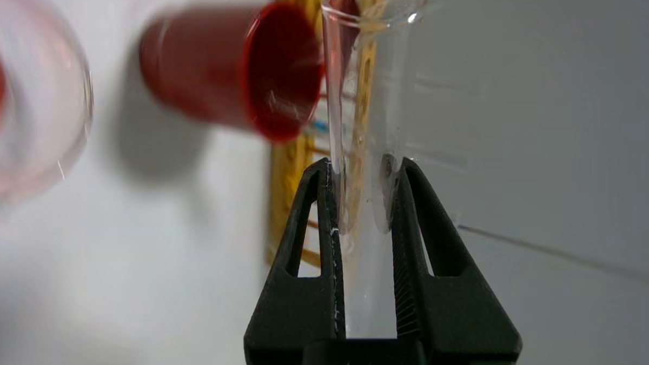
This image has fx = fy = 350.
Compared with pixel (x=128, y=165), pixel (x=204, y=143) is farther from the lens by five centimetres.
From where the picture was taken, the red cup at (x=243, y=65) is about seventeen centimetres away.
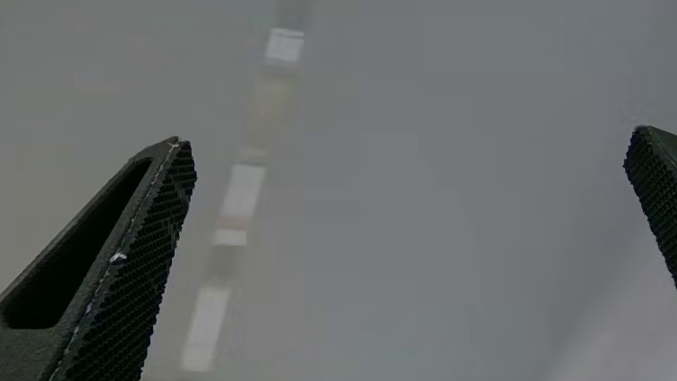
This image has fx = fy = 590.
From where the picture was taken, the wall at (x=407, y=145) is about fifty-three centimetres away.
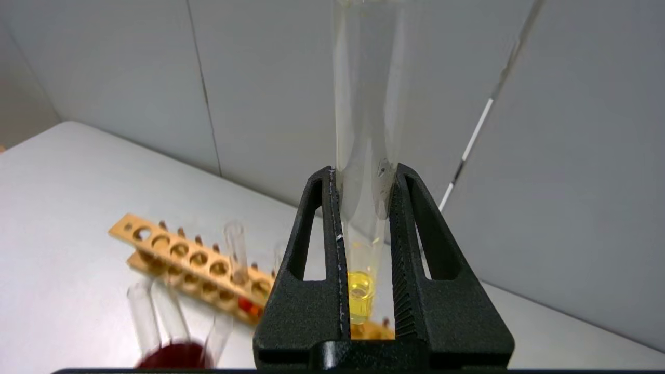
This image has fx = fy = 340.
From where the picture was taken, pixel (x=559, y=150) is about thirty-six centimetres away.
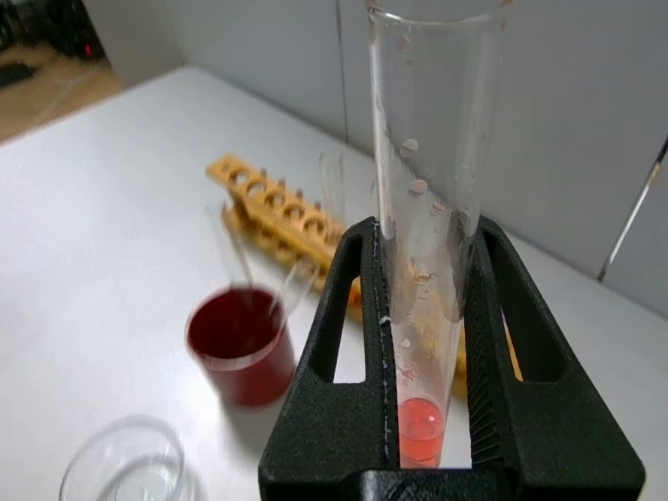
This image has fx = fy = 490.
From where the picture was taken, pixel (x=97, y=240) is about sixty-one centimetres away.
